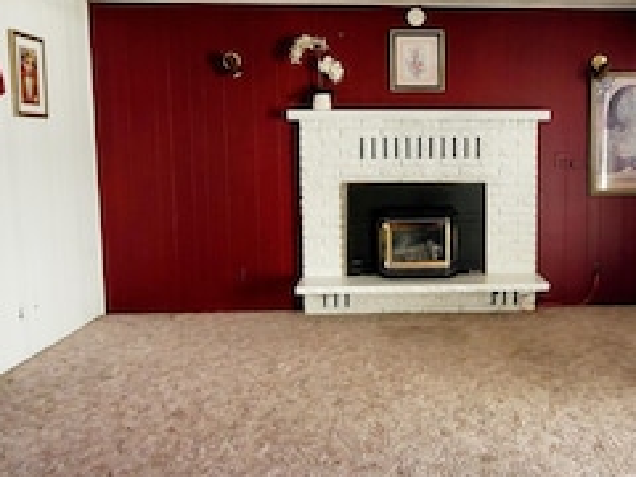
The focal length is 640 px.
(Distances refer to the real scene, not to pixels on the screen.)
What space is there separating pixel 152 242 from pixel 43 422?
2171mm

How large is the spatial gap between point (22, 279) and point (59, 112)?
3.93ft

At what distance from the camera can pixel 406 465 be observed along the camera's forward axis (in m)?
2.57

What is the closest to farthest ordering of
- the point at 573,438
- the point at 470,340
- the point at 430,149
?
the point at 573,438, the point at 470,340, the point at 430,149

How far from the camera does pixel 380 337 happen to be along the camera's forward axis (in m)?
4.29

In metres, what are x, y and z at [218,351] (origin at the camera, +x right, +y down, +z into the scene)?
(-0.58, 0.70, 4.23)

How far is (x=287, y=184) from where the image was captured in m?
5.11

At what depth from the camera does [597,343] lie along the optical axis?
155 inches

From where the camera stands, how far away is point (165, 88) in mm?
5094

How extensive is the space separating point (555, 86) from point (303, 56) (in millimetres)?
1985

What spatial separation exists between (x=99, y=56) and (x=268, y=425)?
334 centimetres

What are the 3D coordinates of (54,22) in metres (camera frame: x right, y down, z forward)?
(-1.71, -1.46, 4.60)

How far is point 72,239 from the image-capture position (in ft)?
16.0

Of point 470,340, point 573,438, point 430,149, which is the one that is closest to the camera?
point 573,438

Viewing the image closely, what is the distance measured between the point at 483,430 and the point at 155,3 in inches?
155

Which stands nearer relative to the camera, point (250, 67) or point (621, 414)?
point (621, 414)

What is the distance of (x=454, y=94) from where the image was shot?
193 inches

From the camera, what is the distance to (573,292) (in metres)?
4.97

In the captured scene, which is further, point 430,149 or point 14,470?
point 430,149

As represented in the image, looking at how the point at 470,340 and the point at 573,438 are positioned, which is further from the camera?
the point at 470,340

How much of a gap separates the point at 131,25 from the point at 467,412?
3795mm

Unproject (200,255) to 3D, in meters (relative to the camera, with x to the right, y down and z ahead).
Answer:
(-0.86, 0.12, 5.25)

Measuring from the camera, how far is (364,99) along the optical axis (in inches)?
196
